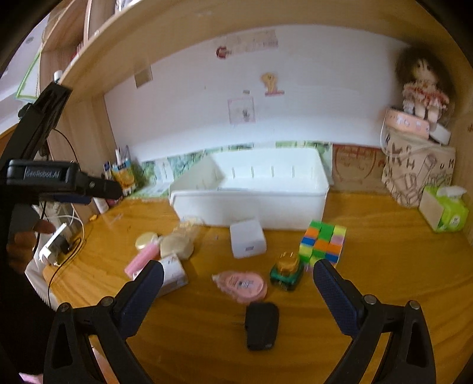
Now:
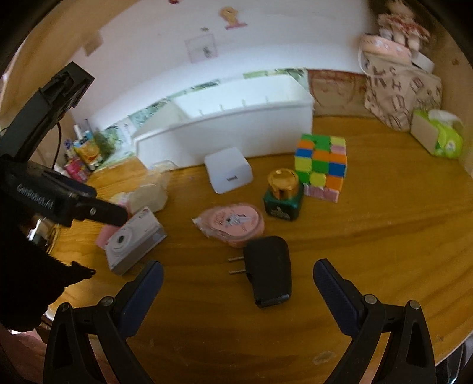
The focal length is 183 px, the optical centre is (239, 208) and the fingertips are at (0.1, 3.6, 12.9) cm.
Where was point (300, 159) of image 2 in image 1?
[304, 246]
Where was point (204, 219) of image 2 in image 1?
[222, 279]
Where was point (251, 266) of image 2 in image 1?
[249, 321]
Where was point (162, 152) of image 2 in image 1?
[195, 209]
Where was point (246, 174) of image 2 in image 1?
[261, 247]
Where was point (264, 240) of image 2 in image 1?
[262, 304]
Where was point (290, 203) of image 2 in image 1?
[289, 280]
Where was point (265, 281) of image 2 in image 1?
[257, 333]
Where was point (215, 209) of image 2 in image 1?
[232, 272]
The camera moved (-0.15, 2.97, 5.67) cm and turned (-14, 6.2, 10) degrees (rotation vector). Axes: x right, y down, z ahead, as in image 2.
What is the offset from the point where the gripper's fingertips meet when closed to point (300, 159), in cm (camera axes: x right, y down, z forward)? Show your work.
In image 1: (304, 246)
Lens distortion: too large to triangulate
Estimated depth ~ 17.0 cm
Right of the camera ~ 6.1 cm
Down from the camera ~ -4.8 cm
From the fingertips = (right, down, depth) - fingertips = (6.1, -4.8, 17.0) - (0.1, 3.6, 12.9) = (6.0, -8.4, 4.1) cm
Between the fingers? no
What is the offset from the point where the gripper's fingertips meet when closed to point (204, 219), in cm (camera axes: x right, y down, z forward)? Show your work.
In image 1: (222, 279)
Lens distortion: too large to triangulate
Estimated depth ~ 19.5 cm
Right of the camera = (x - centre x) * depth / focal length = (204 - 239) * 19.5 / 183 = -3.7 cm
Down from the camera = (y - centre y) * depth / focal length = (219 - 208) * 19.5 / 183 = 1.2 cm
From the fingertips = (right, down, depth) - fingertips = (-3.7, 1.2, 19.5) - (0.1, 3.6, 12.9) = (-3.8, -2.4, 6.6) cm
Between the fingers? no
